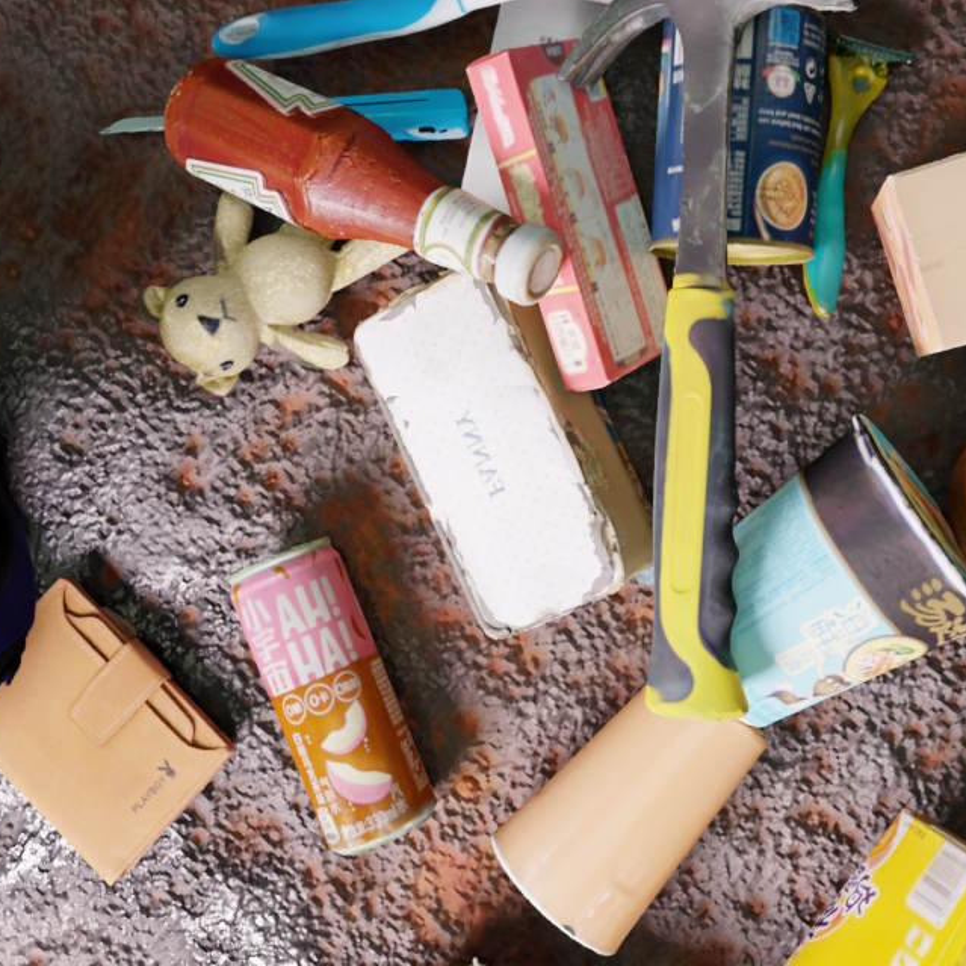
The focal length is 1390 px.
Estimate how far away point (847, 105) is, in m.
0.636
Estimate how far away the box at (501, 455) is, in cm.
65.8
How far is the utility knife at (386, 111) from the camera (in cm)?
70.3
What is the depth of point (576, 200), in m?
0.623
